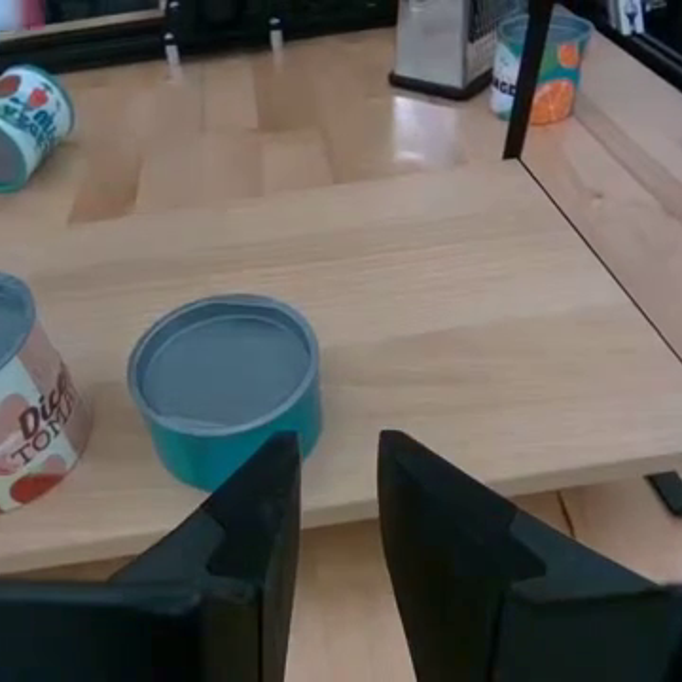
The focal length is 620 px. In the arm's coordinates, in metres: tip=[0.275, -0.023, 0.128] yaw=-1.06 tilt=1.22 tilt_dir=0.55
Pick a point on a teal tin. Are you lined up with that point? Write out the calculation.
Teal tin: at (224, 360)
Going straight down, the gripper lands: below the picture
Gap right in the picture: about -0.034 m
Gap up in the picture: about 0.089 m
Picture right, in the arm's axes = (cos(yaw), sin(yaw)) = (cos(-1.06), sin(-1.06)) = (0.489, -0.872)
Picture up, in the arm's axes = (-sin(yaw), cos(yaw)) = (0.872, 0.489)
Move = gap right * picture right + gap up * picture up = -0.034 * (0.489, -0.872) + 0.089 * (0.872, 0.489) = (0.061, 0.073) m
New position = tip + move = (0.275, -0.023) + (0.061, 0.073) = (0.336, 0.050) m
Length of the move = sqrt(0.061^2 + 0.073^2) = 0.095 m
Lined up (within 0.02 m)? 0.095 >= 0.02, so no
